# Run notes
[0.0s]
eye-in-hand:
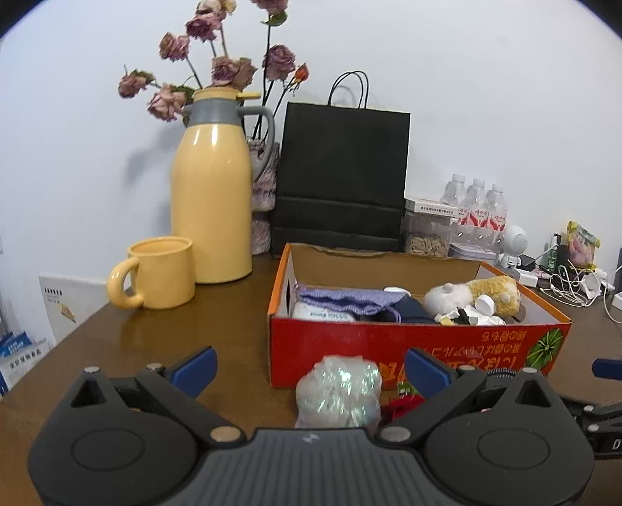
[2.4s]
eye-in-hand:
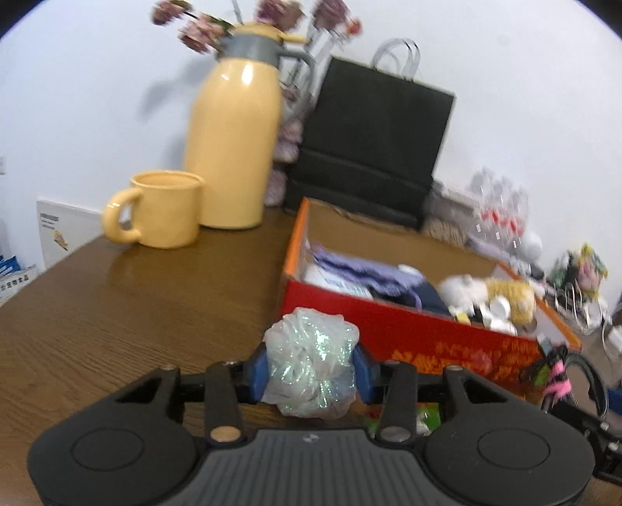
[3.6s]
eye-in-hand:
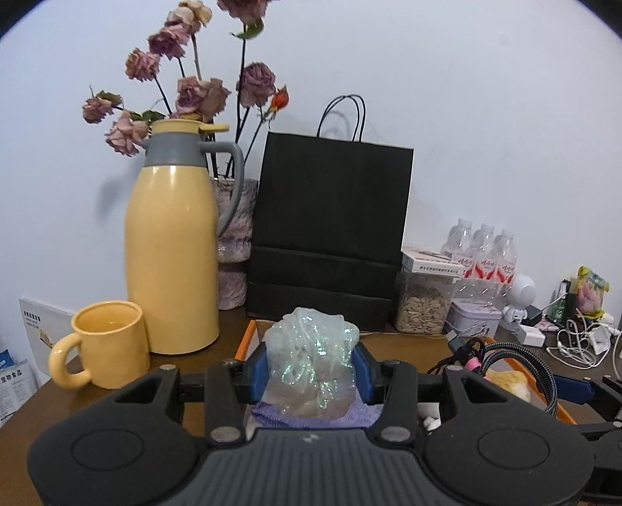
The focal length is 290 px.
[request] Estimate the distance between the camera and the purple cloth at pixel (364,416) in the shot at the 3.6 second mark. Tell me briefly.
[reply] About 230 millimeters from the camera.
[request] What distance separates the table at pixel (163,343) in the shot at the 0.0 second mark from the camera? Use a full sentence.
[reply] The camera is 279 millimeters from the table at pixel (163,343) in the shot at the 0.0 second mark.
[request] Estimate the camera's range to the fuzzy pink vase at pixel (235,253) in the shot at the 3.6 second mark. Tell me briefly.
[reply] Roughly 484 millimeters from the viewpoint.
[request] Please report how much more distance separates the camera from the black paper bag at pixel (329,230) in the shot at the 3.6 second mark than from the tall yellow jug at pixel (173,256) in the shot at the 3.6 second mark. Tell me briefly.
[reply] It's 149 millimeters farther away.
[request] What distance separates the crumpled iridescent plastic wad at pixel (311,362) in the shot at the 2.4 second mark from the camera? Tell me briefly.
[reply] About 128 millimeters.
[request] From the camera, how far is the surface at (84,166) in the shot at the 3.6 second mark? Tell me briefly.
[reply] I'd say 541 millimeters.
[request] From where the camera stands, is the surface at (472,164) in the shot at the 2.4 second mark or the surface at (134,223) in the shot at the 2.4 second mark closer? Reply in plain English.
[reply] Closer: the surface at (134,223) in the shot at the 2.4 second mark
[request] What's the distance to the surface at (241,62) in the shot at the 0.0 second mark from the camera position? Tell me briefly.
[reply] 387 millimeters or so.
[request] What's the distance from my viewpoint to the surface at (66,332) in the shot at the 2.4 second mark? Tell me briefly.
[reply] Around 165 millimeters.
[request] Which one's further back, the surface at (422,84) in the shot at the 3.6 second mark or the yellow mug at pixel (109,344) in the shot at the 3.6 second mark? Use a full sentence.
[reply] The surface at (422,84) in the shot at the 3.6 second mark is deeper.
